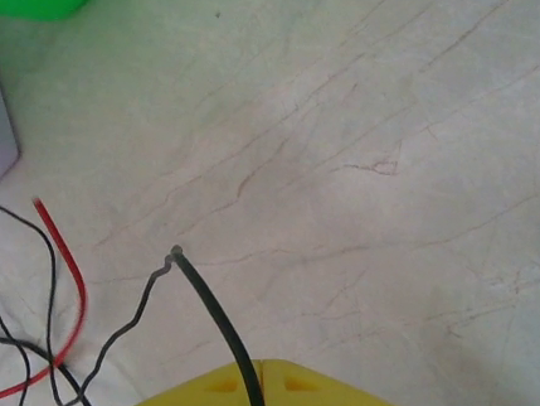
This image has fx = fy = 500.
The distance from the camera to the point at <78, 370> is 0.22 m.
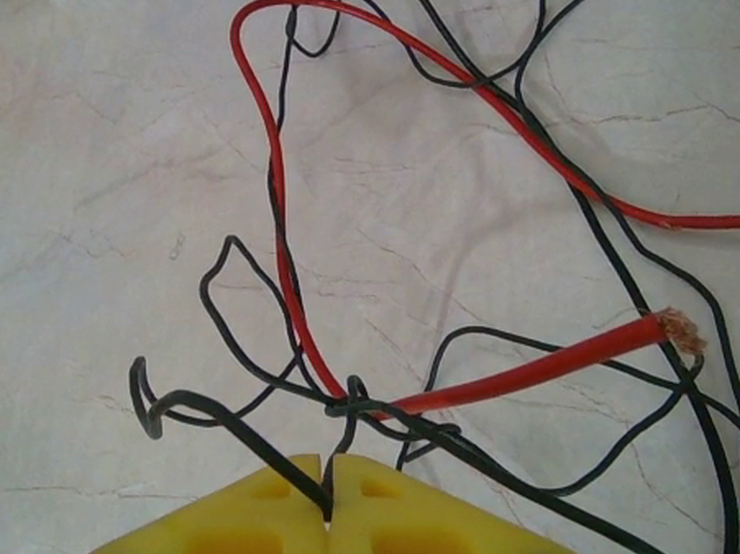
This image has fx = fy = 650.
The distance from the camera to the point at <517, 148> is 0.20 m.
